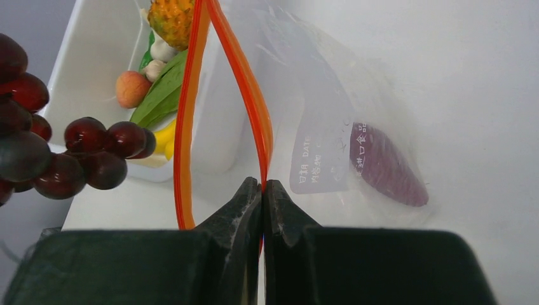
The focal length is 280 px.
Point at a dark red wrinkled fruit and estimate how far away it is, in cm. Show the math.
Position in the image: (381, 164)
Endpoints: (352, 128), (413, 206)
Span in the image = sqrt((413 - 352)**2 + (206 - 128)**2) = 99 px
Actual span ~ 11.9 cm
Depth = focal length * actual span / span in the image = 280 * 11.9 / 99 = 33.7 cm
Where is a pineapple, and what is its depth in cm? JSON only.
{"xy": [177, 30], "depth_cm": 44.3}
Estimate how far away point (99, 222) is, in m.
0.533
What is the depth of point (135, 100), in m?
0.481
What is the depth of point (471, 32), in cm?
33.0
